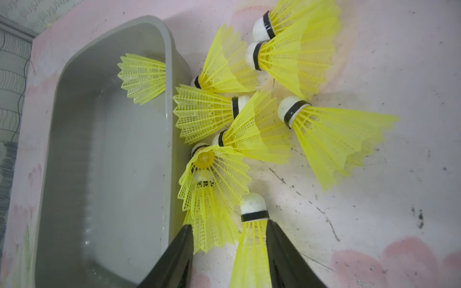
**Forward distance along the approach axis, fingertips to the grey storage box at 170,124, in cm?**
It's 7.8 centimeters.

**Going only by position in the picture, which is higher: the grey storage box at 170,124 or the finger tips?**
In the picture, the grey storage box at 170,124 appears higher than the finger tips.

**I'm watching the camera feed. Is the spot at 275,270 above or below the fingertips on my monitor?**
In the camera image, the spot at 275,270 is below the fingertips.

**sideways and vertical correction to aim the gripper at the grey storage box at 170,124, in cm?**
5.5 centimeters to the left and 3.3 centimeters up.

